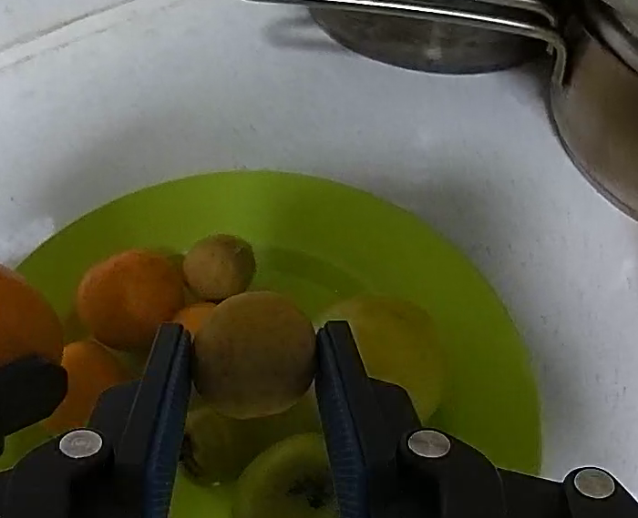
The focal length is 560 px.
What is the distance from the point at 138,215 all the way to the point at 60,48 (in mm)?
198

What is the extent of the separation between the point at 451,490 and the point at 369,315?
96 millimetres

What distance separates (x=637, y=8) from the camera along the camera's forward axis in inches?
5.42

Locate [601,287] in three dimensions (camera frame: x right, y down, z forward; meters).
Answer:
(0.123, 0.015, 0.224)

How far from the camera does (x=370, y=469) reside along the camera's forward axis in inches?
3.18

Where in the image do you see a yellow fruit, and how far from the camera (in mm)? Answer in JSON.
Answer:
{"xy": [391, 344], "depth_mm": 161}

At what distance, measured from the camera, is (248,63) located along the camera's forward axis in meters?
0.32

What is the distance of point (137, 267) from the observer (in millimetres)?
191

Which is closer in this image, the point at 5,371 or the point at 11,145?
the point at 5,371

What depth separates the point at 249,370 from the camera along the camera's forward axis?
0.361ft

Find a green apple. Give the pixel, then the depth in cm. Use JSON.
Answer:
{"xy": [300, 508], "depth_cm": 13.7}

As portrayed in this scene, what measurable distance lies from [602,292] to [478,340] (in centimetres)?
7.2

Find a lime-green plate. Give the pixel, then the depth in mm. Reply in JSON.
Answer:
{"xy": [427, 235], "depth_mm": 219}

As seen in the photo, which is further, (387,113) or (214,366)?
(387,113)

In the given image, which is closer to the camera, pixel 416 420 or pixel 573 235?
pixel 416 420

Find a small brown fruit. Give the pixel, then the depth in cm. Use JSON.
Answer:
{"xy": [220, 267], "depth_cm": 20.6}

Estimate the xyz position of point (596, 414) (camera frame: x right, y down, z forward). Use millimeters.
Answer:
(108, 62, 193)

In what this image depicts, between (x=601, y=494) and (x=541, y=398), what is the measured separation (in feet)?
0.45

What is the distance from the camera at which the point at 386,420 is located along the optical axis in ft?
0.30

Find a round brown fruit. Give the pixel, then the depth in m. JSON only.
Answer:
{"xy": [254, 358], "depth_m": 0.110}

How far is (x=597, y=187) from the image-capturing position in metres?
0.25

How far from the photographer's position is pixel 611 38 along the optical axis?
0.20 metres
